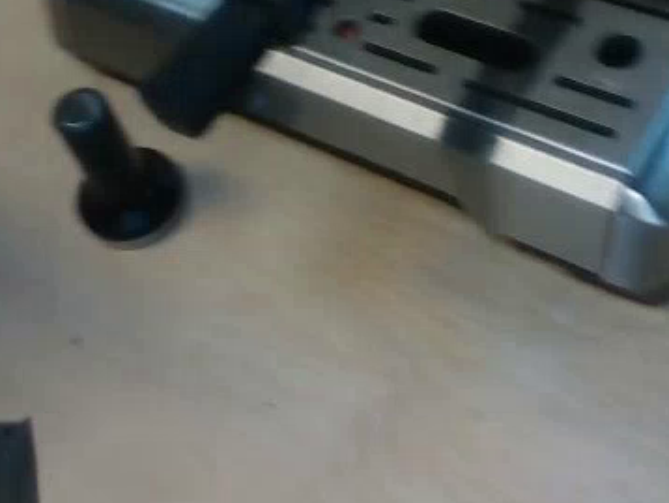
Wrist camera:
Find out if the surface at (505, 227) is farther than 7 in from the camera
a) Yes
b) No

a)

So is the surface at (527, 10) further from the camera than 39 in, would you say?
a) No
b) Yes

a)

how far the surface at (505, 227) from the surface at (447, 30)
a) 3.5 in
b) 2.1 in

a)

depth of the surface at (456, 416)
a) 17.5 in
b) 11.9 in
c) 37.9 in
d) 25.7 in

a)

